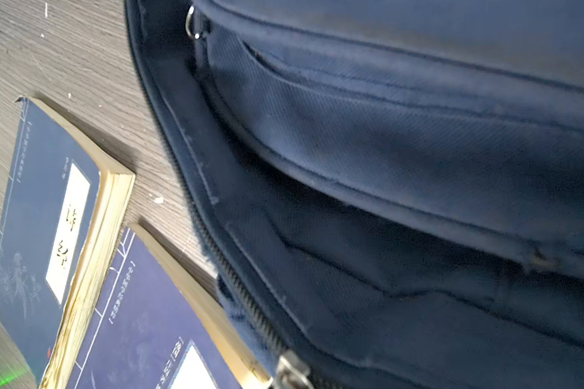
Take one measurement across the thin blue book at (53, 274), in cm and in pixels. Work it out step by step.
Actual size ≈ 18.8 cm
Edge pixels: (35, 376), (79, 130)
Size in the image = sqrt((79 - 35)^2 + (376 - 130)^2) = 250 px
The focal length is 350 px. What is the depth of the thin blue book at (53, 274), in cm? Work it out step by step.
Distance = focal length * actual size / size in the image = 350 * 18.8 / 250 = 26.3 cm
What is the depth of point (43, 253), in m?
0.270
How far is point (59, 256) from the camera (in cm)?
25.6
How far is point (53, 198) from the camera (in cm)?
26.0
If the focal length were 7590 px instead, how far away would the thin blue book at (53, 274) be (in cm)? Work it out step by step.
Distance = focal length * actual size / size in the image = 7590 * 18.8 / 250 = 570.8 cm
